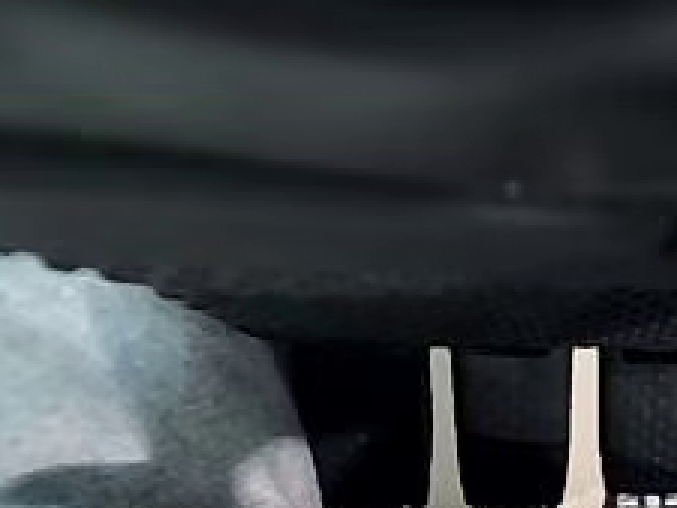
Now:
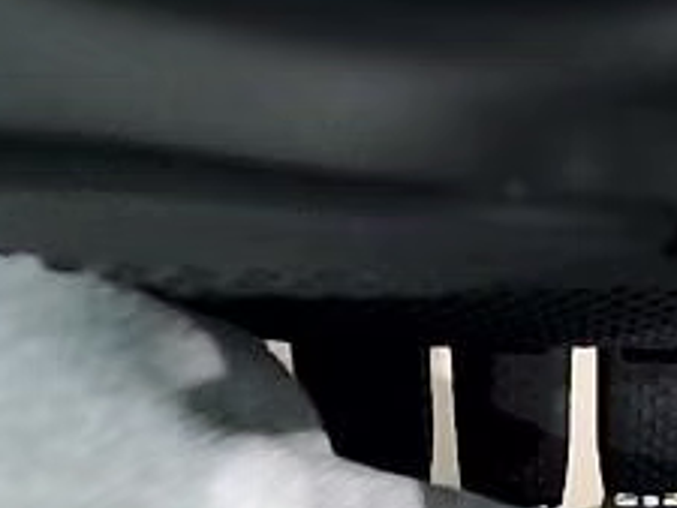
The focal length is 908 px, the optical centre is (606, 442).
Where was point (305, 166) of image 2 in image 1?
on the gripper
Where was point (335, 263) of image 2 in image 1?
on the gripper
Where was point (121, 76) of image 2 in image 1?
on the gripper
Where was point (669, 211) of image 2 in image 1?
on the gripper
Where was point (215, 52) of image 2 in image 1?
on the gripper
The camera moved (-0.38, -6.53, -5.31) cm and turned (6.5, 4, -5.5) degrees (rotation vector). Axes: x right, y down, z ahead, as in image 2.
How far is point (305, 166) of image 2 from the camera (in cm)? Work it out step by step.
In image 1: it moves with the camera, so can't triangulate
Depth by eye ~ 5.7 cm
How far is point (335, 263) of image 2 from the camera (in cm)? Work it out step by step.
In image 1: it moves with the camera, so can't triangulate
Depth by eye ~ 7.0 cm
